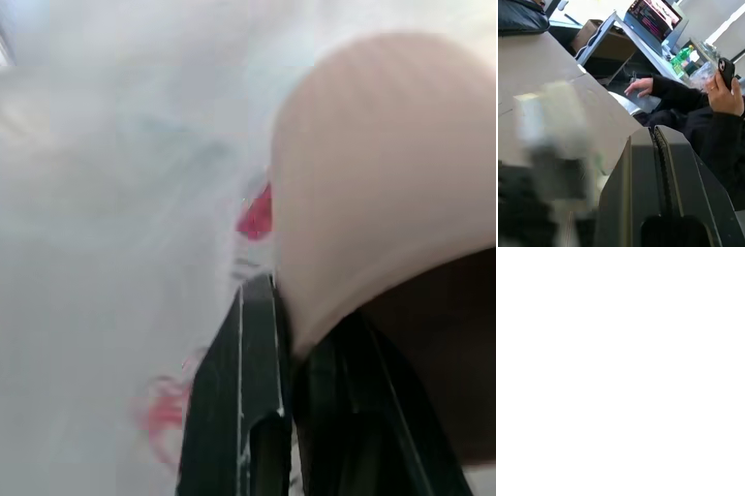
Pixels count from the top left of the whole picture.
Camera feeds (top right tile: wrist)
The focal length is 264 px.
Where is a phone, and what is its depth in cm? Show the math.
Pixel: (726, 71)
Edges: (726, 59), (726, 87)
Size in pixels = 87 − 59 = 28 px
True size ≈ 7.4 cm
Distance from the camera = focal length × true size ÷ size in pixels = 264 × 7.4 ÷ 28 = 69.8 cm
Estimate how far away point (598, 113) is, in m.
0.583
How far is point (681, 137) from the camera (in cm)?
8.3
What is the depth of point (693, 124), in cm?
87.4
